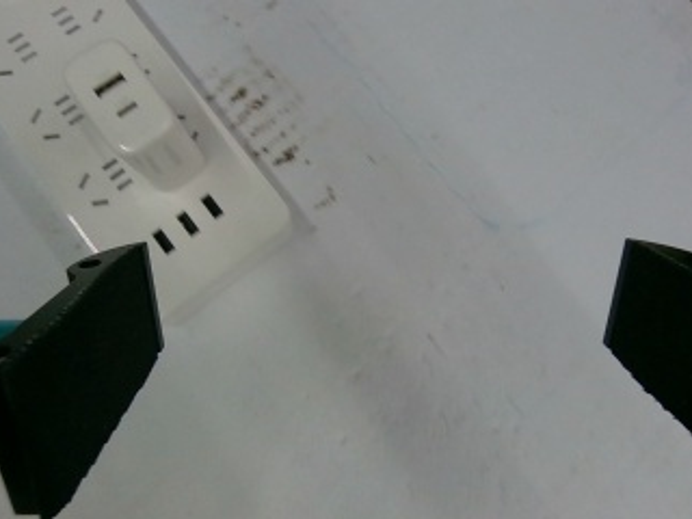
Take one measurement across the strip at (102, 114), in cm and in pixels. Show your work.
Actual span ≈ 8.5 cm
Endpoints: (33, 168), (171, 61)
Span in the image = √((171 − 33)² + (168 − 61)²) = 175 px
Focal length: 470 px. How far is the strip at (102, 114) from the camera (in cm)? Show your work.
Depth = focal length × actual span / span in the image = 470 × 8.5 / 175 = 22.8 cm
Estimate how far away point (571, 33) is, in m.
0.287
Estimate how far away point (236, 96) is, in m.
0.266
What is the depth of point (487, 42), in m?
0.282
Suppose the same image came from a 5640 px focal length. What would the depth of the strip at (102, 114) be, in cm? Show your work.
Depth = focal length × actual span / span in the image = 5640 × 8.5 / 175 = 273.9 cm
